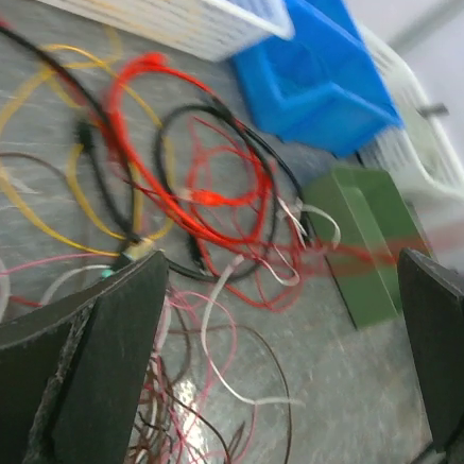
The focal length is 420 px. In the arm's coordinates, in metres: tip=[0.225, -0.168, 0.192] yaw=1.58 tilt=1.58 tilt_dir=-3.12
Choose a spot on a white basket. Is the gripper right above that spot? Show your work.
White basket: pixel (210, 7)
Going straight down, the gripper lands at: (67, 383)
Error right in the picture ≈ -0.014 m, ignoring height (the point only appears right of the landing spot because of the viewpoint)
Error up in the picture ≈ 0.326 m
Picture right, in the arm's axes = (cos(yaw), sin(yaw)) = (cos(1.58), sin(1.58)) = (-0.009, 1.000)
Picture up, in the arm's axes = (-sin(yaw), cos(yaw)) = (-1.000, -0.009)
Move = error right × picture right + error up × picture up = -0.014 × (-0.009, 1.000) + 0.326 × (-1.000, -0.009) = (-0.326, -0.017) m
New position = tip + move = (0.225, -0.168) + (-0.326, -0.017) = (-0.101, -0.185) m
Distance to move = √((-0.326)² + (-0.017)²) = 0.326 m
Lined up (within 0.02 m)? 0.326 ≥ 0.02, so no
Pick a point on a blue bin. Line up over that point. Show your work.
Blue bin: pixel (314, 91)
Going straight down, the gripper lands at: (67, 383)
Error right in the picture ≈ 0.135 m
Error up in the picture ≈ 0.340 m
Picture right, in the arm's axes = (cos(yaw), sin(yaw)) = (cos(1.58), sin(1.58)) = (-0.009, 1.000)
Picture up, in the arm's axes = (-sin(yaw), cos(yaw)) = (-1.000, -0.009)
Move = error right × picture right + error up × picture up = 0.135 × (-0.009, 1.000) + 0.340 × (-1.000, -0.009) = (-0.341, 0.132) m
New position = tip + move = (0.225, -0.168) + (-0.341, 0.132) = (-0.116, -0.036) m
Distance to move = √((-0.341)² + 0.132²) = 0.366 m
Lined up before the move (within 0.02 m)? 0.366 ≥ 0.02, so no
